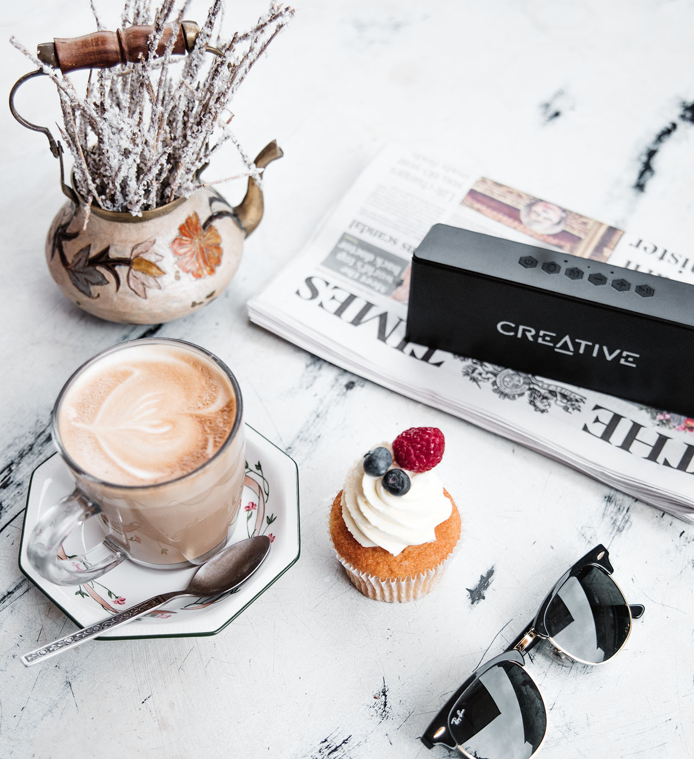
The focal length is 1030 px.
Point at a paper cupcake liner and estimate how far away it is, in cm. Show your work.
Location: (397, 584)
Opposite edges: (347, 575), (440, 578)
Size in the image = √((440 - 347)² + (578 - 575)²) = 93 px
Physical size ≈ 4.8 cm
Distance = focal length · physical size / size in the image = 1030 · 4.8 / 93 = 53.2 cm
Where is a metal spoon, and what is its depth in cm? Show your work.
Location: (199, 585)
Opposite edges: (23, 663), (269, 544)
Size in the image = √((269 - 23)² + (663 - 544)²) = 273 px
Physical size ≈ 14.0 cm
Distance = focal length · physical size / size in the image = 1030 · 14.0 / 273 = 52.8 cm
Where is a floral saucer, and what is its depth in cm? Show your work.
Location: (144, 581)
Opposite edges: (37, 586), (297, 522)
Size in the image = √((297 - 37)² + (586 - 522)²) = 268 px
Physical size ≈ 13.8 cm
Distance = focal length · physical size / size in the image = 1030 · 13.8 / 268 = 53.0 cm
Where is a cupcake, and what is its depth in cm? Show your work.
Location: (395, 518)
Opposite edges: (383, 600), (409, 428)
Size in the image = √((409 - 383)² + (600 - 428)²) = 174 px
Physical size ≈ 8.7 cm
Distance = focal length · physical size / size in the image = 1030 · 8.7 / 174 = 51.5 cm
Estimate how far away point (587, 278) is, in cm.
57.5
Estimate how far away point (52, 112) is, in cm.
75.0
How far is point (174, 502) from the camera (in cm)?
48.8
